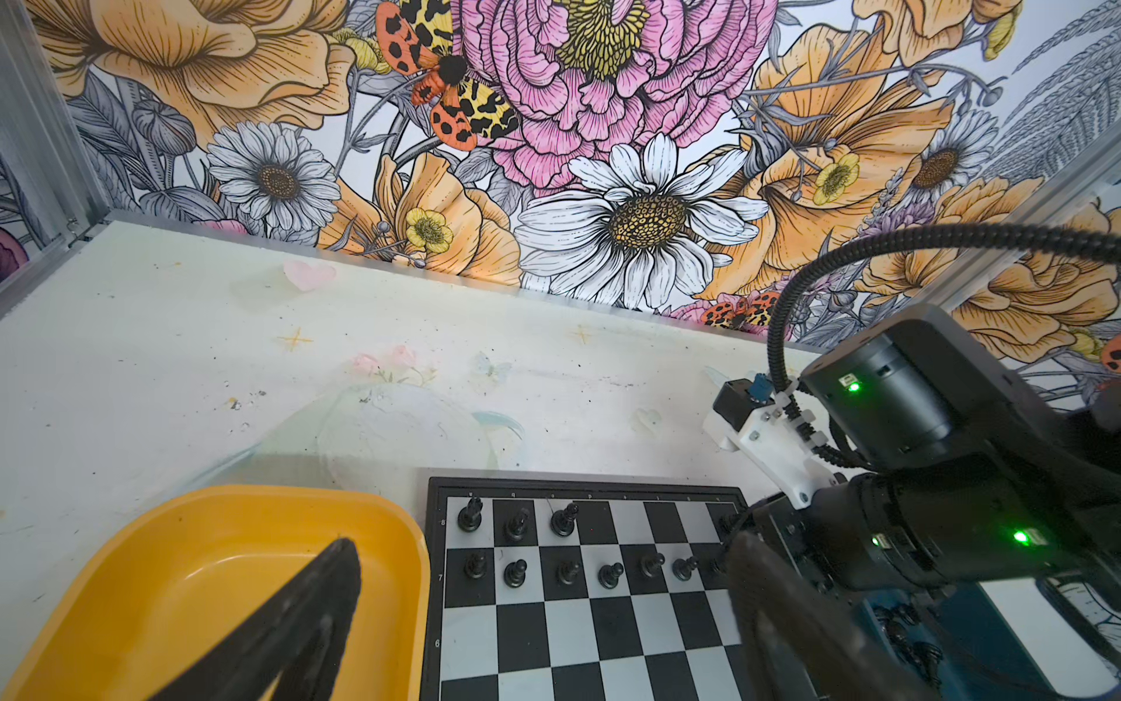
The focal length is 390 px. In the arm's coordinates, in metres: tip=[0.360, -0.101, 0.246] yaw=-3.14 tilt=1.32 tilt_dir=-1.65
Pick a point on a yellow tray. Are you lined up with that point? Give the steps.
Yellow tray: pixel (196, 563)
Spot straight below the gripper: below the picture
Offset right in the picture ~ -0.154 m
Offset up in the picture ~ 0.060 m
Picture right, in the arm's axes = (cos(yaw), sin(yaw)) = (cos(-3.14), sin(-3.14)) = (-1.000, -0.002)
Picture up, in the arm's axes = (-sin(yaw), cos(yaw)) = (0.002, -1.000)
Move = offset right * picture right + offset up * picture up = -0.154 * (-1.000, -0.002) + 0.060 * (0.002, -1.000) = (0.154, -0.060) m
Goal = tip + move = (0.360, -0.101) + (0.154, -0.060) = (0.514, -0.161) m
Distance to move = sqrt(0.154**2 + (-0.060)**2) = 0.165 m
Lined up (within 0.02 m)? 0.165 >= 0.02, so no
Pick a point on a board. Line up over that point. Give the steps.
Board: pixel (640, 641)
Spot straight below the gripper: below the picture
Offset right in the picture ~ 0.145 m
Offset up in the picture ~ 0.041 m
Picture right, in the arm's axes = (cos(yaw), sin(yaw)) = (cos(-3.14), sin(-3.14)) = (-1.000, -0.002)
Picture up, in the arm's axes = (-sin(yaw), cos(yaw)) = (0.002, -1.000)
Move = offset right * picture right + offset up * picture up = 0.145 * (-1.000, -0.002) + 0.041 * (0.002, -1.000) = (-0.145, -0.041) m
Goal = tip + move = (0.360, -0.101) + (-0.145, -0.041) = (0.215, -0.142) m
Distance to move = sqrt((-0.145)**2 + (-0.041)**2) = 0.151 m
Lined up before moving (within 0.02 m)? 0.151 >= 0.02, so no
